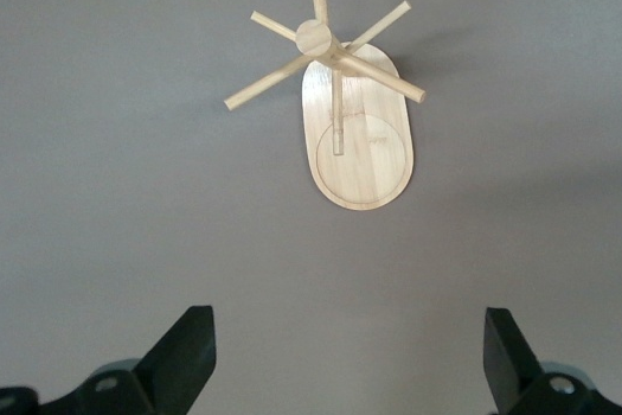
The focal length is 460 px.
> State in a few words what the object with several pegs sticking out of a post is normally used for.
hanging mugs or cups
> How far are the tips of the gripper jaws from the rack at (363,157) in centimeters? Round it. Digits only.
45
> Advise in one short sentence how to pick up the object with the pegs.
Grip it firmly by the central post or base and keep clear of the protruding pegs.
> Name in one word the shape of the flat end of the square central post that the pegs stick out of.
Round
